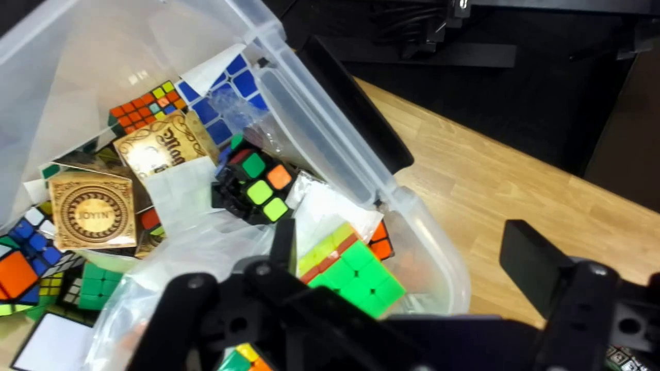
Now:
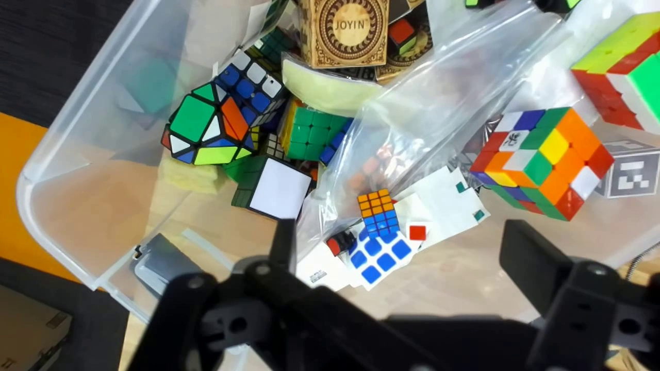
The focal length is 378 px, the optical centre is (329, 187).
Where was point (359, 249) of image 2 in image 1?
out of view
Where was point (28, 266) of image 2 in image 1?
out of view
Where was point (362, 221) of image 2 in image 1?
out of view
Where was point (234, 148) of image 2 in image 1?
[7, 305]
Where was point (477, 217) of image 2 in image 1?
out of view
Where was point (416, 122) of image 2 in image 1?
hidden
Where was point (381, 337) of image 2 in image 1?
on the gripper
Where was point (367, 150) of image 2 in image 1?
[136, 314]
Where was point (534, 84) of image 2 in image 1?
hidden
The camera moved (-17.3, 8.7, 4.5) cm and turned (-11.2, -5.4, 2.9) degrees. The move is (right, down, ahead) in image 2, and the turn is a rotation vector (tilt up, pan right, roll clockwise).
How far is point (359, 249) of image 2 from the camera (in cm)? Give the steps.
In image 1: out of view, so can't triangulate
Estimated depth: about 37.3 cm
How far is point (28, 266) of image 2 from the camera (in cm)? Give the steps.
In image 1: out of view, so can't triangulate
Estimated depth: about 156.4 cm
